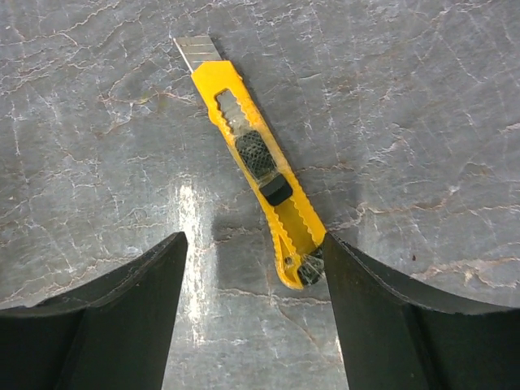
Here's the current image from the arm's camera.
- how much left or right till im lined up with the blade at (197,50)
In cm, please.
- For the blade at (197,50): 3.1 cm to the left.
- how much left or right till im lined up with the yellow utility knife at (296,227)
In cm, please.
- For the yellow utility knife at (296,227): 2.2 cm to the right.
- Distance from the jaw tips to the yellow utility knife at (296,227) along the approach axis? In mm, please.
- 13 mm or so.
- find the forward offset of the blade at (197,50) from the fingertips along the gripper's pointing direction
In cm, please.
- 9.4 cm from the fingertips.
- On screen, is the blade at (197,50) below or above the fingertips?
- In the image, the blade at (197,50) is above the fingertips.
